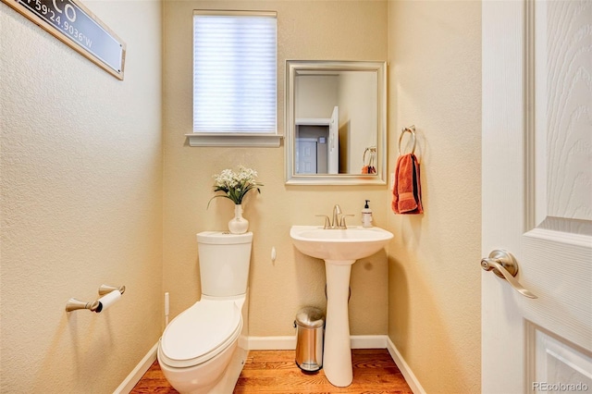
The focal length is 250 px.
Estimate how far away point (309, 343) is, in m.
1.51
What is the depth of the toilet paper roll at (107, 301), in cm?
99.9
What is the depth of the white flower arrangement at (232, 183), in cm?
161.2
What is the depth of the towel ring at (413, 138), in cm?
135.8
